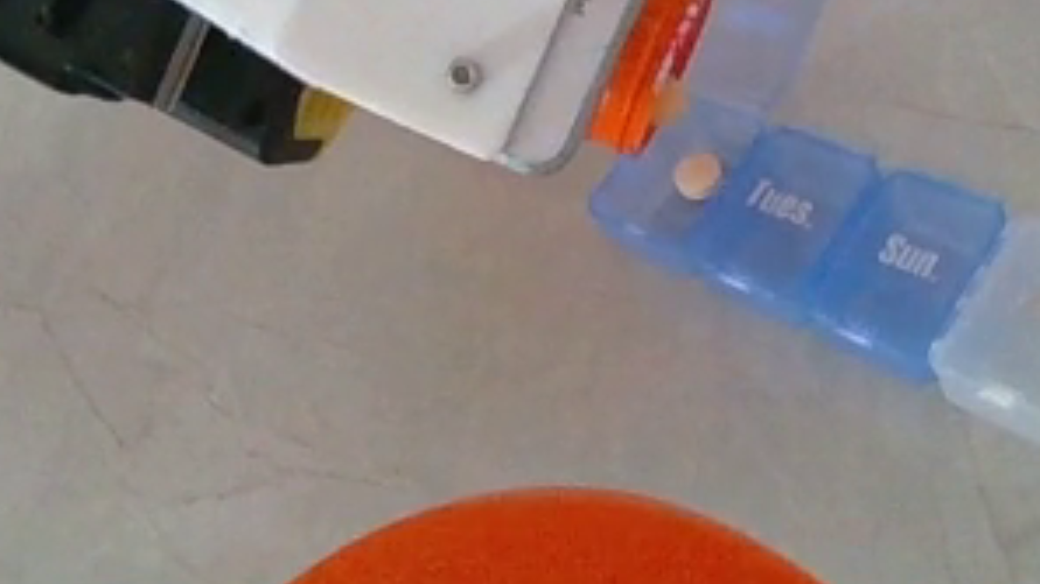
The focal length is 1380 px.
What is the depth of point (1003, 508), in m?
0.261
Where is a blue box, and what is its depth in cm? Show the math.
Location: (901, 267)
Edge pixels: (864, 350), (943, 183)
Size in pixels = √((943 - 864)² + (350 - 183)²) = 185 px
Physical size ≈ 3.8 cm
Depth = focal length × physical size / size in pixels = 1380 × 3.8 / 185 = 28.3 cm
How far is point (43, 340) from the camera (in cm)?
37.5
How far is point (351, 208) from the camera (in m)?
0.365
